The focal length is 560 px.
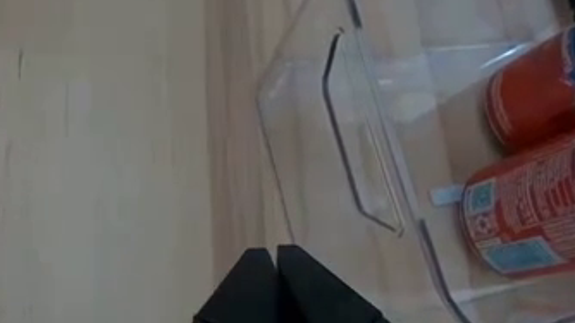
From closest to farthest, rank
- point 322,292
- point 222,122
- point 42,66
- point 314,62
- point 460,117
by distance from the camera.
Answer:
point 322,292, point 42,66, point 222,122, point 314,62, point 460,117

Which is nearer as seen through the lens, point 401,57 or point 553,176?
point 553,176

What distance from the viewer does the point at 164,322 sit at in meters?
0.246

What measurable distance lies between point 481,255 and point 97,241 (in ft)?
0.653

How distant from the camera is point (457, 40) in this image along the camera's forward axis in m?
0.376

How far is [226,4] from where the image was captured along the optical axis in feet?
1.026

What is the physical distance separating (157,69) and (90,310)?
0.124 meters

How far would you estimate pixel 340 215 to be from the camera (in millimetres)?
301

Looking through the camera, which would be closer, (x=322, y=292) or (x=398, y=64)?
(x=322, y=292)

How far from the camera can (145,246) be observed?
0.253m

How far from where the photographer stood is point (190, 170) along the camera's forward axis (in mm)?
274

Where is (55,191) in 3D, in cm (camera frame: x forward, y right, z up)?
(24.3, -10.6, -1.4)

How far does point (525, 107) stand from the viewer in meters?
0.324

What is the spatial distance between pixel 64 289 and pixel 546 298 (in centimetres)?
26.5

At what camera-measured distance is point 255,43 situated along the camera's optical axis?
12.31 inches

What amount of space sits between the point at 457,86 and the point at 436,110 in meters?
0.025

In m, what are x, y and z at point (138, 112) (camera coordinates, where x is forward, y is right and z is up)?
(0.272, -0.074, 0.024)

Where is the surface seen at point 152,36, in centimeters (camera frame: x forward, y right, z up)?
(28.7, -7.1, 6.5)

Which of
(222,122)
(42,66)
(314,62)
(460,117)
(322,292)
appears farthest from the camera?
(460,117)

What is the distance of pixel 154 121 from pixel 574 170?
0.189 meters

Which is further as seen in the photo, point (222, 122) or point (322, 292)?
point (222, 122)

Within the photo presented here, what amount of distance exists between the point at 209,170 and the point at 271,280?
195 millimetres

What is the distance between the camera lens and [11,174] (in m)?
0.237
